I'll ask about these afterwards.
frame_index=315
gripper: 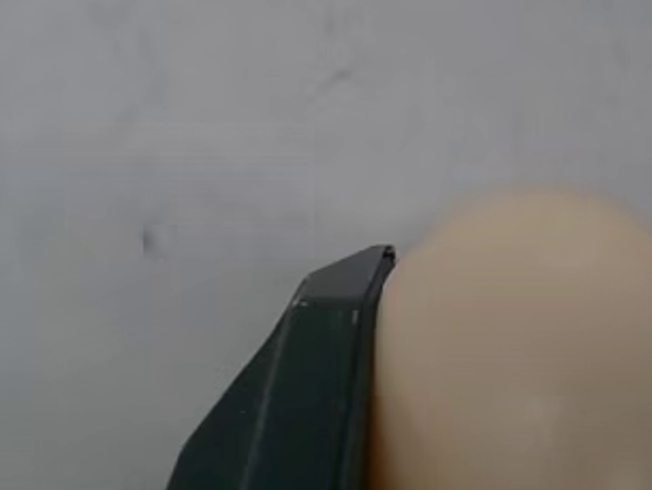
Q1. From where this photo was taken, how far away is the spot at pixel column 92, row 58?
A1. 11.9 cm

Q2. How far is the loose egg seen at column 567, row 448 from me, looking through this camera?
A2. 6.3 cm

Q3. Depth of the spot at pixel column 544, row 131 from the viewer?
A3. 11.5 cm

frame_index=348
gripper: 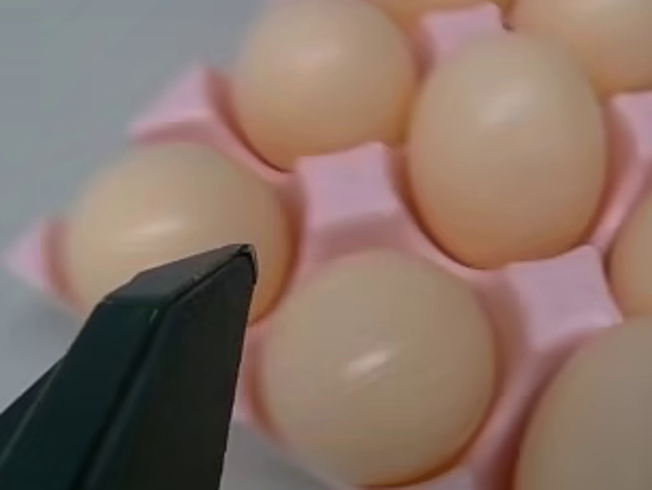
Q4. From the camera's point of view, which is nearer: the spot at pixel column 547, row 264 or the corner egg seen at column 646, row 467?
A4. the corner egg seen at column 646, row 467

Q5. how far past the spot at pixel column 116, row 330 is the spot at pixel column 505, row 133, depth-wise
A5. 6.6 cm

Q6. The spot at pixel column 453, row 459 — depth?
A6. 13.1 cm

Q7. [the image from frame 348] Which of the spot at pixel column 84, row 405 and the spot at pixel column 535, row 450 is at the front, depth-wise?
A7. the spot at pixel column 84, row 405

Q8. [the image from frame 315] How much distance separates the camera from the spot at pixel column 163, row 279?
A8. 10.4 cm

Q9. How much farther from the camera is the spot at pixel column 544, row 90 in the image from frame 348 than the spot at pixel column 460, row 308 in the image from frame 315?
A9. 7.4 cm

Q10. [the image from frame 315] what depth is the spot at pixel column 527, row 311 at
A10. 6.9 cm

